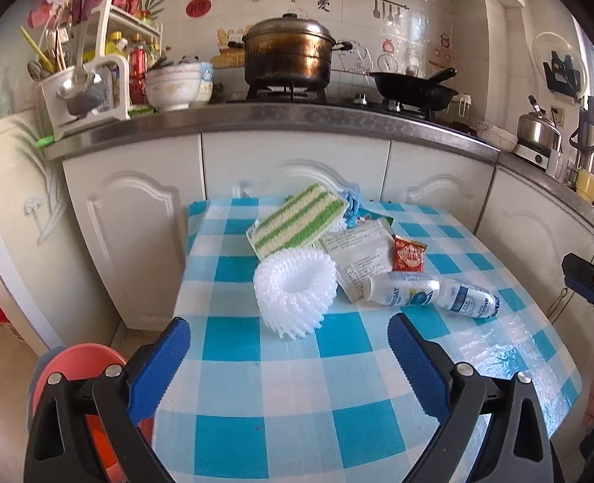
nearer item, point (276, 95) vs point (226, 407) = Point (226, 407).
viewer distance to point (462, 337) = 24 cm.
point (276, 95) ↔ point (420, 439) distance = 77 cm.
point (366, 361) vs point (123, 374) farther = Point (366, 361).
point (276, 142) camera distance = 47 cm.
